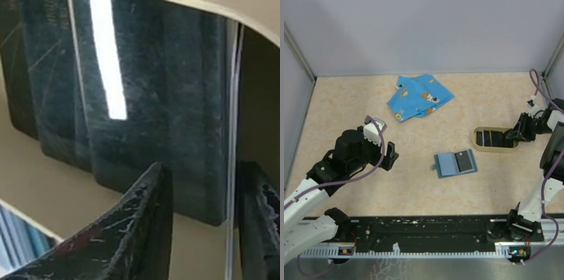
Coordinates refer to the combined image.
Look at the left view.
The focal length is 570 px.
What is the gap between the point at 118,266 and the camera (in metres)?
0.08

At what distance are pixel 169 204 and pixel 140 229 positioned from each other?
1.57 inches

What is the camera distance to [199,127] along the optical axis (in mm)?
168

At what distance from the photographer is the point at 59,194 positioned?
0.708 feet

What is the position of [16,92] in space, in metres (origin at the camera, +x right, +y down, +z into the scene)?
(-0.049, -0.020, 0.241)

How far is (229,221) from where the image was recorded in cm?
17.5

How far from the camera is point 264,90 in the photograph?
6.41 inches

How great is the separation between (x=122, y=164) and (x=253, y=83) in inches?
2.29

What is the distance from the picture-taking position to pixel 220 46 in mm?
152

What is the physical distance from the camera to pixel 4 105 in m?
0.25

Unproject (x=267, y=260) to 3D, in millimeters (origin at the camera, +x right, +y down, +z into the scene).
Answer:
(20, 19, 87)

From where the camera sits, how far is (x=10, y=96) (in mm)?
246

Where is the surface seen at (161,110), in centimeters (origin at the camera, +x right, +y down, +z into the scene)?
(0.7, -0.9, 17.7)

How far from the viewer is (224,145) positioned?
0.16 meters
